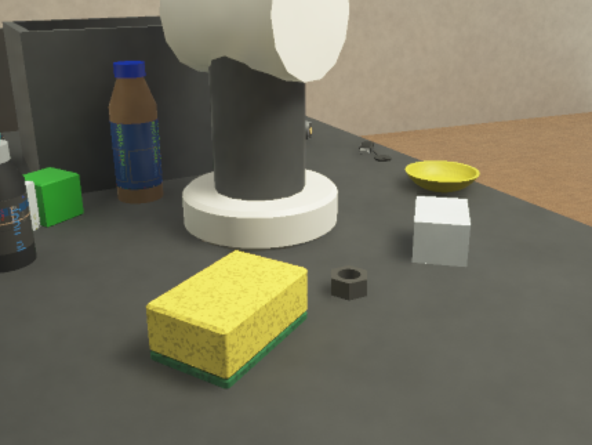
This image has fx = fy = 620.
Please compare the spot at pixel (403, 249) and the sponge @ (227, 317) and say which is nearer to the camera.
Answer:
The sponge @ (227, 317) is nearer.
Can you measure the spot at pixel (10, 225) to the block @ (57, 195)?
Answer:
~9.9 cm
Which one is farther, camera-wise: the bottle @ (135, 136) or the spot at pixel (525, 299)?
Answer:
The bottle @ (135, 136), I'd say.
How far into the scene is the spot at pixel (140, 105), counting from the camera?
Answer:
59.8 cm from the camera.
How far would I have to move to get from the bottle @ (135, 136) to the sponge @ (227, 317) in a straight line?
Answer:
Roughly 31.6 cm.
Is the nut @ (348, 282) more remote from the camera than the spot at pixel (144, 136)?
Answer:
no
Compute the depth of the block @ (57, 195) in camera coordinates.
Answer:
57.1 cm or so.
